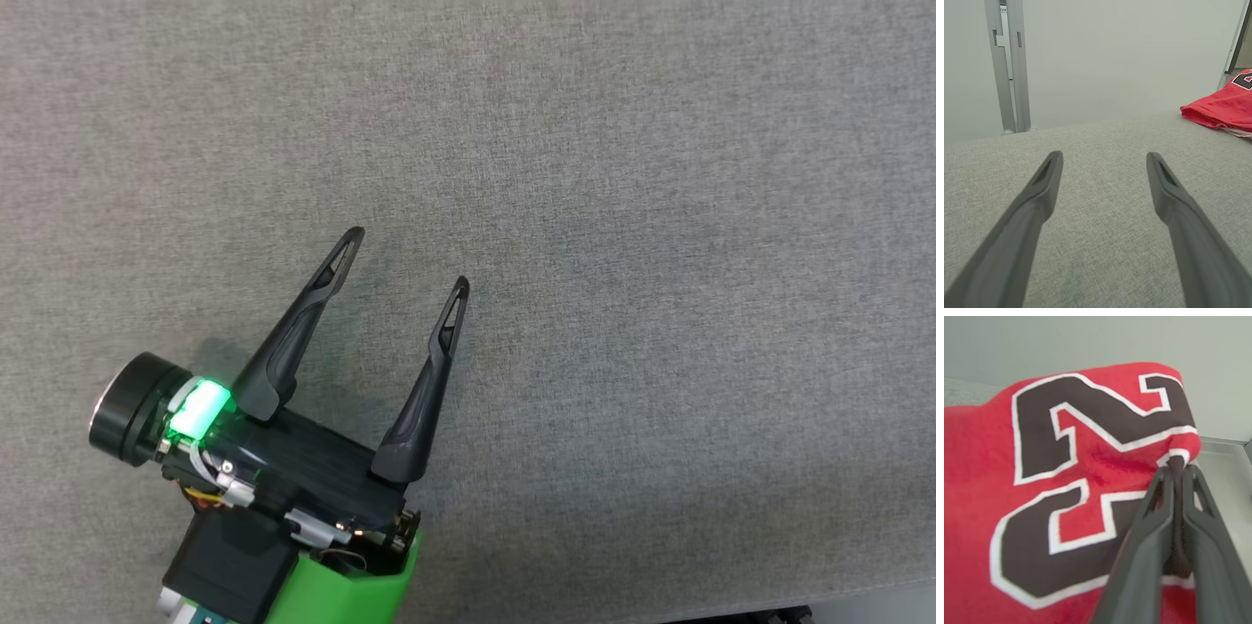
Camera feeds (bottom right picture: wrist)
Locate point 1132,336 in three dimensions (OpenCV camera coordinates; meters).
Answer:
(0.057, -0.226, 0.485)

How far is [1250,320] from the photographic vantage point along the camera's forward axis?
1.485 feet

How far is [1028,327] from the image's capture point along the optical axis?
47.2cm

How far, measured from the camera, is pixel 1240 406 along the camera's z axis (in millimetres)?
628

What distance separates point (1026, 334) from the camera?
1.583 ft

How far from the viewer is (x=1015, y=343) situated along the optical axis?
0.495m

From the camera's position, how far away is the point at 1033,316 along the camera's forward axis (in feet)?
1.502

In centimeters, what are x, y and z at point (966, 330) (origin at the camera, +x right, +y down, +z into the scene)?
(-19.6, -21.2, 47.7)

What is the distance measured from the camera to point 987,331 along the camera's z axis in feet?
1.566

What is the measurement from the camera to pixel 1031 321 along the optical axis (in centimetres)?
46.4

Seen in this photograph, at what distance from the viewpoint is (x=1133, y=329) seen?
18.57 inches
